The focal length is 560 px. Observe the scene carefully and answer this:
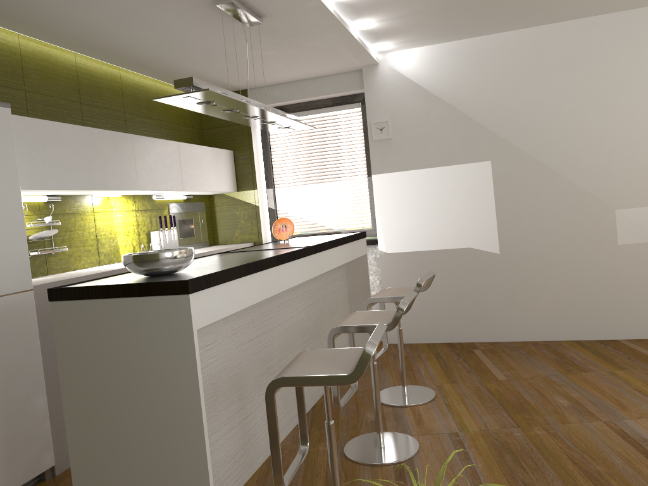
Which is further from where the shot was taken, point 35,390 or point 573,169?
point 573,169

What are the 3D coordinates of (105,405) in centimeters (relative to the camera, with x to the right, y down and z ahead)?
(-88, 66, 227)

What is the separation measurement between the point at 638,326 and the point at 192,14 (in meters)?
4.31

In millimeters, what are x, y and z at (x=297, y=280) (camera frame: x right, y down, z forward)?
(-154, 212, 3210)

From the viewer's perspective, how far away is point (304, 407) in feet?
8.21

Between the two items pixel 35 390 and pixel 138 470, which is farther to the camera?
pixel 35 390

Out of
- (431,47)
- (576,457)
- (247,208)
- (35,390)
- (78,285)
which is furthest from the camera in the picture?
(247,208)

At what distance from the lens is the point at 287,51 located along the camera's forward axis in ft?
15.0

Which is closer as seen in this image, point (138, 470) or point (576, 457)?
point (138, 470)

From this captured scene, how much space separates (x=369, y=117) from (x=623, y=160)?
2234 millimetres

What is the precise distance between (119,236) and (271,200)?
6.05ft

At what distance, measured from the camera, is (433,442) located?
3.13 m

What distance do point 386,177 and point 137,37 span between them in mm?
2502

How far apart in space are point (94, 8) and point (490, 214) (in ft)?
11.6

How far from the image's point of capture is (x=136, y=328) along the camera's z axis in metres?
2.19

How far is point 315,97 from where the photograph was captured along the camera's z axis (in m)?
5.62

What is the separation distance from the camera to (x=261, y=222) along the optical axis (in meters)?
5.88

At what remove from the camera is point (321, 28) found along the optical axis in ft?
13.4

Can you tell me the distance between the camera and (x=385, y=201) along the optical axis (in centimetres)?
535

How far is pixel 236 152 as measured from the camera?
232 inches

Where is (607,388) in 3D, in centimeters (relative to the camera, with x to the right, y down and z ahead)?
(188, 96, 372)

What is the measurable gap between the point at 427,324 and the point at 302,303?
1.88 m

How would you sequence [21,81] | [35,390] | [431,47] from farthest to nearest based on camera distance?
[431,47] → [21,81] → [35,390]
